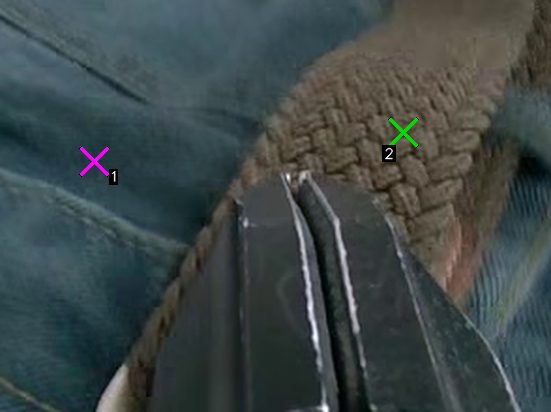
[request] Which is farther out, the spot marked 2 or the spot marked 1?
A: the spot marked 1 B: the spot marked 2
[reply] A
